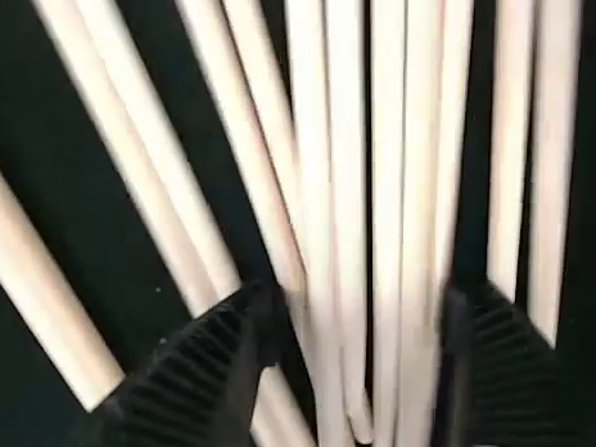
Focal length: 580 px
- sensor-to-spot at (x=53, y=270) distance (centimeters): 12.2
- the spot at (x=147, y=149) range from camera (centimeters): 11.1
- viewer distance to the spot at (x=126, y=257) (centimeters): 12.1
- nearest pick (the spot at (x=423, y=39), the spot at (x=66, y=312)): spot at (x=423, y=39)
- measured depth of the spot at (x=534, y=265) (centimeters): 11.5
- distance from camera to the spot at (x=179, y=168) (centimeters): 11.3
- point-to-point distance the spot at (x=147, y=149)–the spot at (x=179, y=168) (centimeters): 0.7
